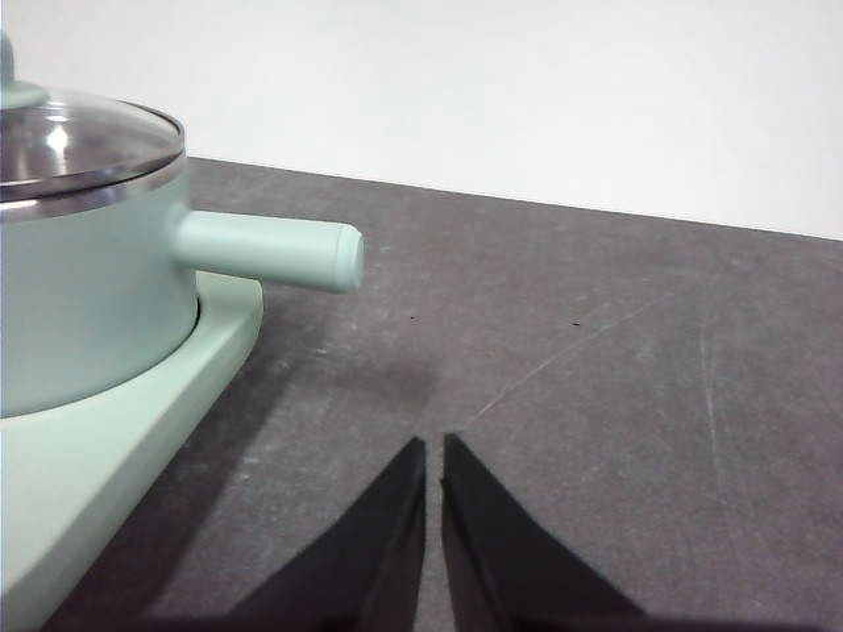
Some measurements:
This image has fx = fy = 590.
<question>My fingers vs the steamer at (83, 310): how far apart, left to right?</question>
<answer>138 mm left</answer>
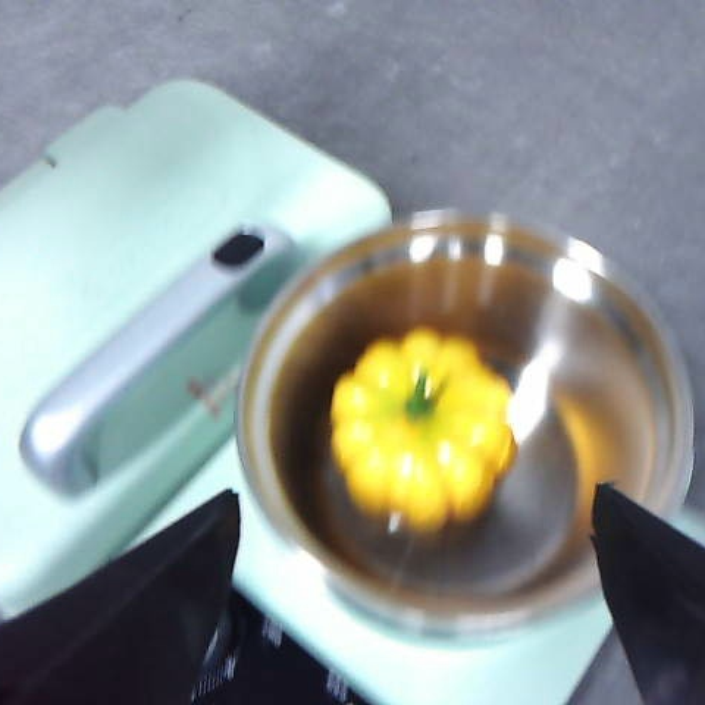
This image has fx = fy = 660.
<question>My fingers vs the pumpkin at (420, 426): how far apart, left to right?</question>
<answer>2 mm right</answer>
